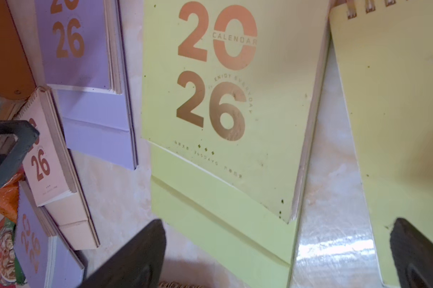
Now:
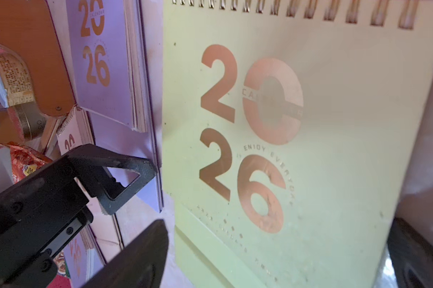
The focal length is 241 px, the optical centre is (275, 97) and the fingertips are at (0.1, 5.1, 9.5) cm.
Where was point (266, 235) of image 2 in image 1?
[232, 143]
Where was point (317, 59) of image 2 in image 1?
[265, 1]
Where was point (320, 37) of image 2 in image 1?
out of view
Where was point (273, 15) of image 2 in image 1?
out of view
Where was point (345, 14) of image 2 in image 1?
out of view
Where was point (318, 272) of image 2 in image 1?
[270, 155]
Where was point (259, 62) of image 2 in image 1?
[225, 9]
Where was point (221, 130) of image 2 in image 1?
[196, 70]
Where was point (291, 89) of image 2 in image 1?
[248, 25]
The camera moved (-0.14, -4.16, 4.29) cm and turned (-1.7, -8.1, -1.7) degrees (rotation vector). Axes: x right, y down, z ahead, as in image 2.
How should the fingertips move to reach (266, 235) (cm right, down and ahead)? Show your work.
Same point in image 1: (232, 143)
Lens distortion: small
Without the rotation = (232, 143) rotated by (1.7, 8.1, 1.7) degrees = (265, 134)
Shift in y = 134 - 235 = -101 px
Pixels from centre = 134 - 97 = 37 px
Depth = (focal length · move down - pixels from centre · move ahead) / shift = (241 · (-4.16) - 37 · 4.29) / (-101) = (-1002.56 - 158.73) / (-101) = -1161.29 / (-101) = 11.5 cm
Right of the camera ≈ -0.4 cm
Down from the camera ≈ 6.2 cm
Offset = (right, down, depth) - fingertips = (-0.4, 6.2, 11.5) - (0.1, 5.1, 9.5) = (-0.5, 1.1, 2.0) cm
Between the fingers? no
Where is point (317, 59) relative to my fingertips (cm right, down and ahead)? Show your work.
Same point in image 1: (265, 1)
Lens distortion: small, but non-square pixels can throw off triangulation
Estimated depth ≈ 9.4 cm
Right of the camera = (x - centre x) · depth / focal length = (317 - 275) · 9.4 / 241 = 1.6 cm
Down from the camera = (y - centre y) · depth / focal length = (59 - 97) · 9.4 / 241 = -1.5 cm
Offset = (right, down, depth) - fingertips = (1.6, -1.5, 9.4) - (0.1, 5.1, 9.5) = (1.5, -6.6, -0.1) cm
Between the fingers? no
